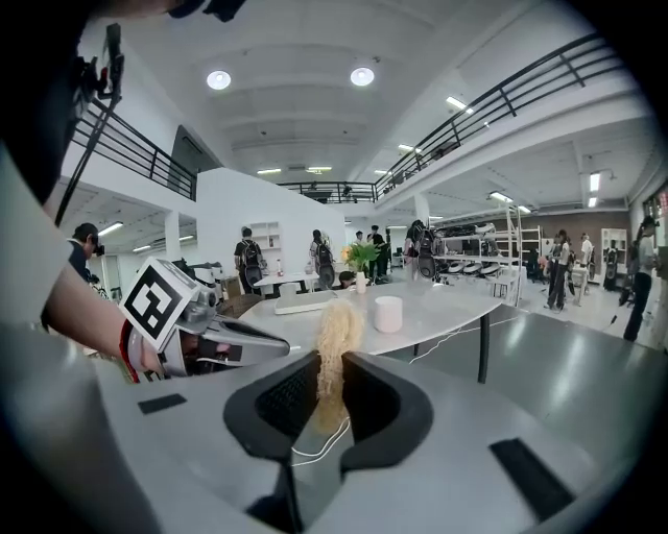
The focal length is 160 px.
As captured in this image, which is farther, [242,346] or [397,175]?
[397,175]

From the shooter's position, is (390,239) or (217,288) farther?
(390,239)

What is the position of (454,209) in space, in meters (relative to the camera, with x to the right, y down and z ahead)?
(3.617, -1.863, 3.891)

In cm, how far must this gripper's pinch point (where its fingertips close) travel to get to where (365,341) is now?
34.8

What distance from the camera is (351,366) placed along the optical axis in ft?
0.300

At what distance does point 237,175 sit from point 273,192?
1.136m

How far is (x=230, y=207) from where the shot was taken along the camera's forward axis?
131.63 inches

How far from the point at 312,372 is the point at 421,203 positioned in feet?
14.799

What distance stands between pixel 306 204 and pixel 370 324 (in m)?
3.842

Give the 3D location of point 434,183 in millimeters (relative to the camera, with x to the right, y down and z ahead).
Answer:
(2294, -2012, 2973)

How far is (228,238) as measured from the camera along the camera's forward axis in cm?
337.2

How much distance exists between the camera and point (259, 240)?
355.0 centimetres

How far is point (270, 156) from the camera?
15.728 feet

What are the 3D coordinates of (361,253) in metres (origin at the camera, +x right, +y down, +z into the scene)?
(0.142, -0.088, 0.805)

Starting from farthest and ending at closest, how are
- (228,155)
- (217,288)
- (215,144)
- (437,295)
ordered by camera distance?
(228,155) > (215,144) > (217,288) > (437,295)

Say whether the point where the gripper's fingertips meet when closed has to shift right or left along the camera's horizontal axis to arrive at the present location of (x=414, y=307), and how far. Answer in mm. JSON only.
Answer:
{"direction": "right", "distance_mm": 343}

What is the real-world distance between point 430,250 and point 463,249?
1285mm

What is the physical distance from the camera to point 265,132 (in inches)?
159.94

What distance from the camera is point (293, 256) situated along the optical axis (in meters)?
3.746

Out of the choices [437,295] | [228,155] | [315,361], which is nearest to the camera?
[315,361]

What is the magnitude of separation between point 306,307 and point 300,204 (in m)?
3.628

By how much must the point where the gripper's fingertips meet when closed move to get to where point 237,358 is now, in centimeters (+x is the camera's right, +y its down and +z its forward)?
(-9.2, 3.6, 2.8)

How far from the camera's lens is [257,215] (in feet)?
11.491

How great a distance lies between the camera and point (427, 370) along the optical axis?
0.067 m

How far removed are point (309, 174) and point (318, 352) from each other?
6.334 metres

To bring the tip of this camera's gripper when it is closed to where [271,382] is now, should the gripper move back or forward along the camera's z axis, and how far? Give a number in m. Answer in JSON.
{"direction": "back", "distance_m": 0.044}

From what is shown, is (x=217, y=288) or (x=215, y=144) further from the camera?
(x=215, y=144)
